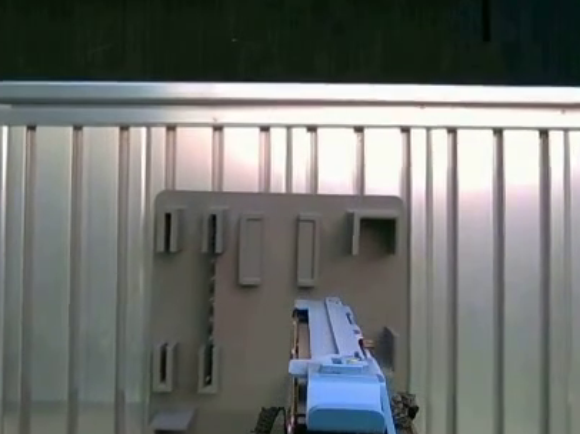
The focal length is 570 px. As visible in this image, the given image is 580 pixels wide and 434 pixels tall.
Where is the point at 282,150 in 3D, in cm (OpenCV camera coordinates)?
(-0.6, -5.6, 47.7)

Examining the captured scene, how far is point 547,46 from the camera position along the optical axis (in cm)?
129.2

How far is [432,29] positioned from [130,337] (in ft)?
3.51

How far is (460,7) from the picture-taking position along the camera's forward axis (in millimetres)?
1285

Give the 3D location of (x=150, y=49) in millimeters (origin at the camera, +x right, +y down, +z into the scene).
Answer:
(-317, -382, 1280)

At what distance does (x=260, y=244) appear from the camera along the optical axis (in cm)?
46.4

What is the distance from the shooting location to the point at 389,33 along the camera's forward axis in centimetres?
128.1

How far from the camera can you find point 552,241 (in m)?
0.48

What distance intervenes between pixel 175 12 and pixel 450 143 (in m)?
0.98

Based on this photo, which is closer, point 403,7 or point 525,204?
point 525,204

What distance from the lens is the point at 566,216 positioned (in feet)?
1.57

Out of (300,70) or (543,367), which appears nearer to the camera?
(543,367)

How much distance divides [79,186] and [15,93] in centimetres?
9.5

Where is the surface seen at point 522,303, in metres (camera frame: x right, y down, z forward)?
(0.197, 0.073, 0.478)

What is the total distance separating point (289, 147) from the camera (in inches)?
18.86

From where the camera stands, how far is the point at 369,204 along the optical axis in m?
0.47

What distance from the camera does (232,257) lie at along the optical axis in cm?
46.7

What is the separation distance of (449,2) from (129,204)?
106.9 centimetres

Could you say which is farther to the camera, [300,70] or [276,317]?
[300,70]

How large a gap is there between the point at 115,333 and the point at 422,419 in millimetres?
267

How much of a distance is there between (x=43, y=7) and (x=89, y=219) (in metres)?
1.02
